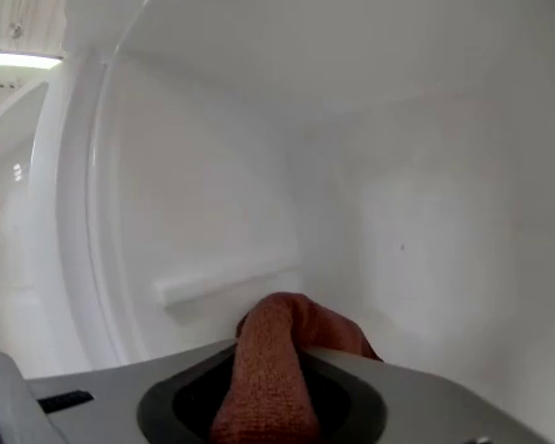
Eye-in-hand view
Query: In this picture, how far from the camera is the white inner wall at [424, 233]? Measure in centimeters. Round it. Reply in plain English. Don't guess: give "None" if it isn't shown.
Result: About 13cm.
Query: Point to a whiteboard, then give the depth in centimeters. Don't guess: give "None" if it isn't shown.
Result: None
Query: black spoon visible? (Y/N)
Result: N
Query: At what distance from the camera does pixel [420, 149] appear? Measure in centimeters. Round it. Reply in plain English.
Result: Pixel [420, 149] sits about 13cm away.
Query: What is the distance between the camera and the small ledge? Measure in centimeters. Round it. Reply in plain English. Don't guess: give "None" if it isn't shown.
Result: Approximately 11cm.
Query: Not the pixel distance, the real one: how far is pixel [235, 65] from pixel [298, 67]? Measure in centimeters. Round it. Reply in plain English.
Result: Roughly 4cm.
